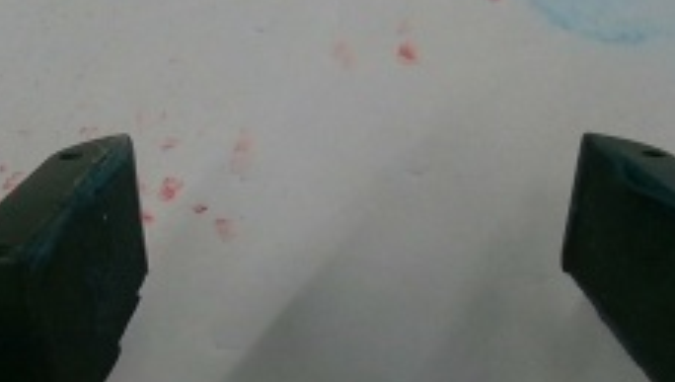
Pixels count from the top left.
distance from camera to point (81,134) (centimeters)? 15.2 centimetres.
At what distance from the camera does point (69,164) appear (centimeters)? 9.6 centimetres.
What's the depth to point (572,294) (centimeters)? 11.4 centimetres.
